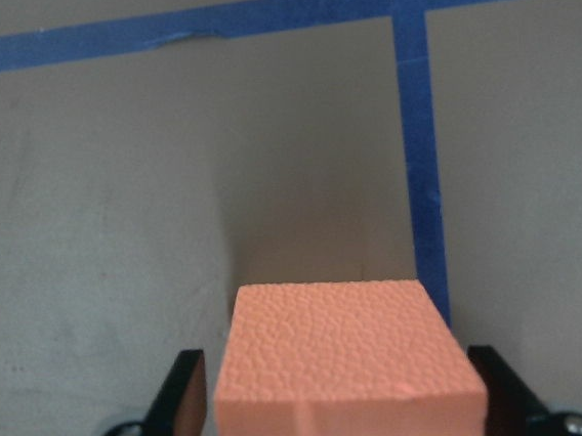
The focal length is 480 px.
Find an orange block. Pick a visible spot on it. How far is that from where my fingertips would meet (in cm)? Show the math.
Where the fingertips would meet: at (333, 363), depth ≈ 16.0 cm
Orange block: at (327, 358), depth ≈ 11.6 cm
Ahead = object depth − fingertip depth = 11.6 − 16.0 = -4.4 cm
Right of the fingertips ≈ -0.5 cm
Down from the fingertips ≈ -1.7 cm
Straight-line distance = √(ahead² + right² + down²) = √((-4.4)² + (-0.5)² + (-1.7)²) = 4.7 cm
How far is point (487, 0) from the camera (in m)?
0.14
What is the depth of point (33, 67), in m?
0.14
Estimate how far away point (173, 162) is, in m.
0.15
